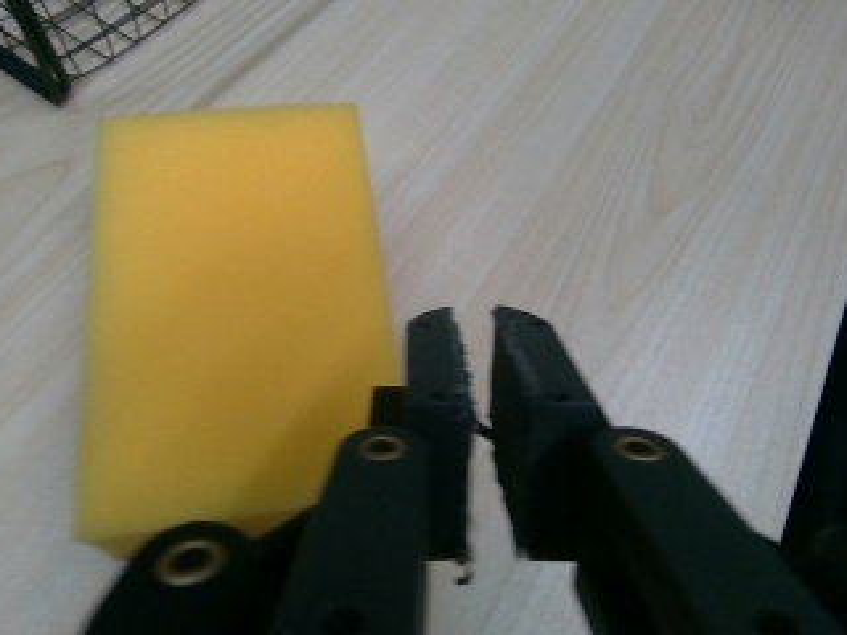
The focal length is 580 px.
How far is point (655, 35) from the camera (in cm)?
23.7
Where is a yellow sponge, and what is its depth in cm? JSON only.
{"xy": [242, 337], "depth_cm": 12.9}
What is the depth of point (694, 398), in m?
0.170
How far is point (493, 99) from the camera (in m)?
0.211
